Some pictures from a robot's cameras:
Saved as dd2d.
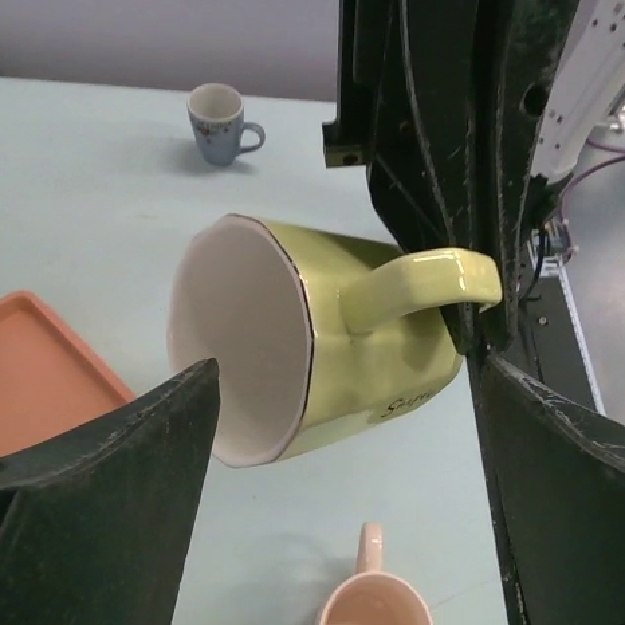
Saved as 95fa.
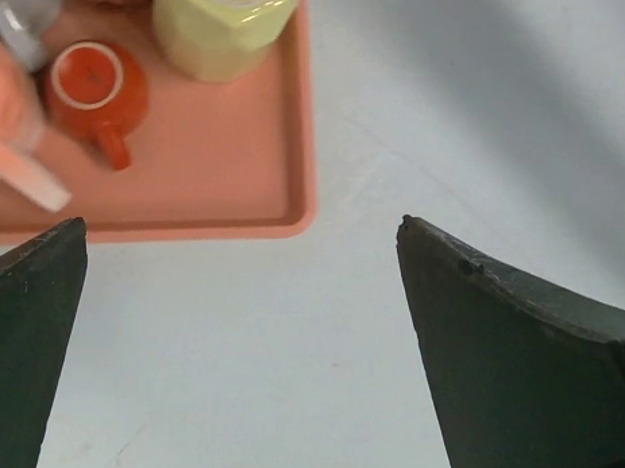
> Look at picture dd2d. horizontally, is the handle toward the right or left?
Right.
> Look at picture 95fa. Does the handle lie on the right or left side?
Left.
